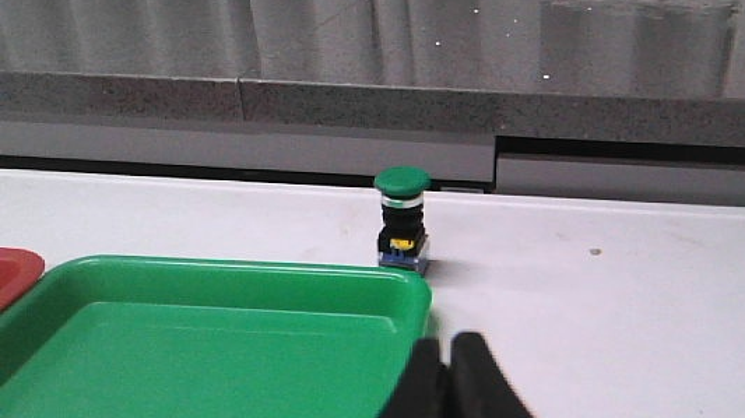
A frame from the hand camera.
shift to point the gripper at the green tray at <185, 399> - left 14.3 centimetres, then down 16.1 centimetres
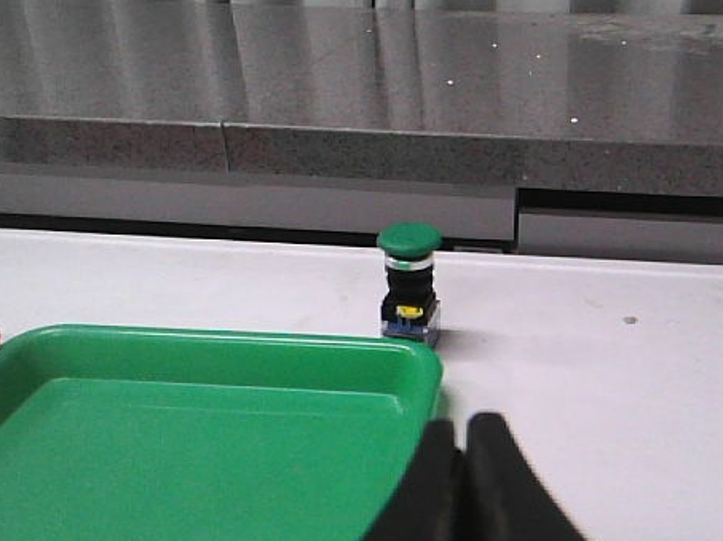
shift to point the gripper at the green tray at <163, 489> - left 14.3 centimetres, then down 16.1 centimetres
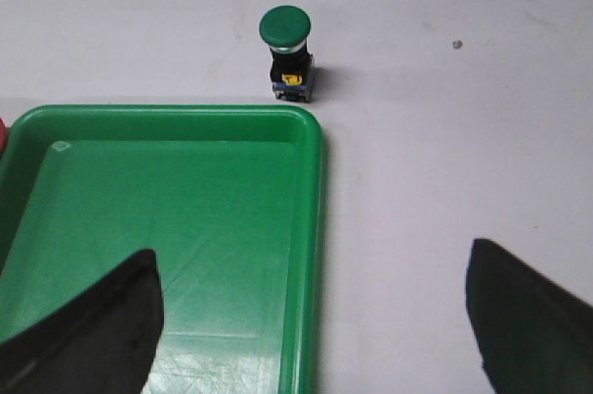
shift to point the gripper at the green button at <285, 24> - left 1.9 centimetres, then up 3.5 centimetres
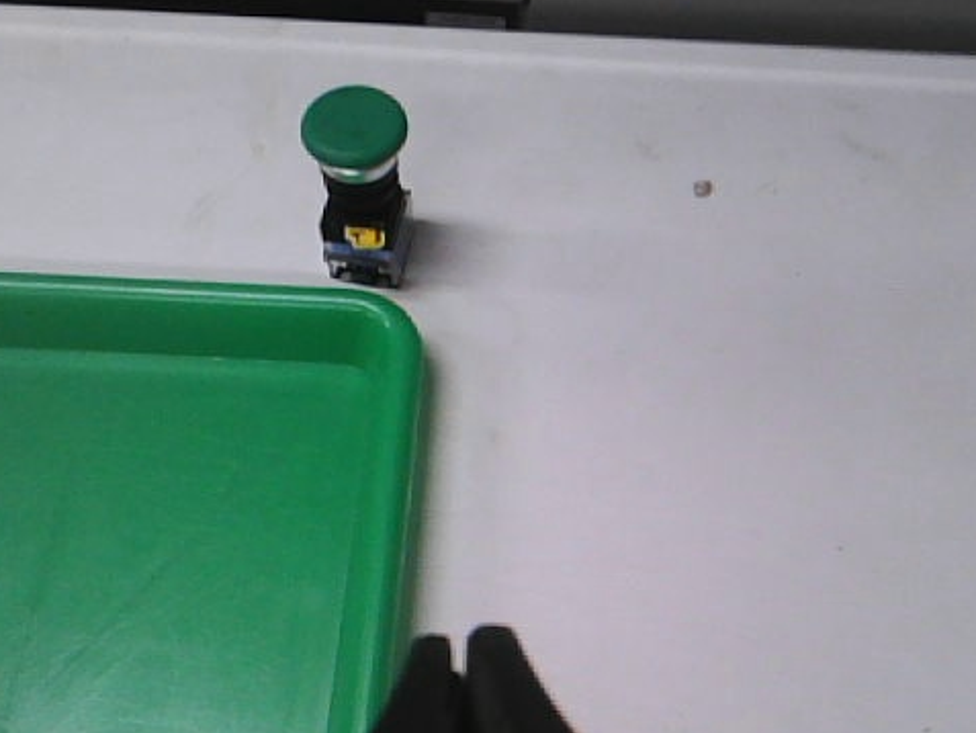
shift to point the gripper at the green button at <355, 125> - left 3.7 centimetres, then up 4.9 centimetres
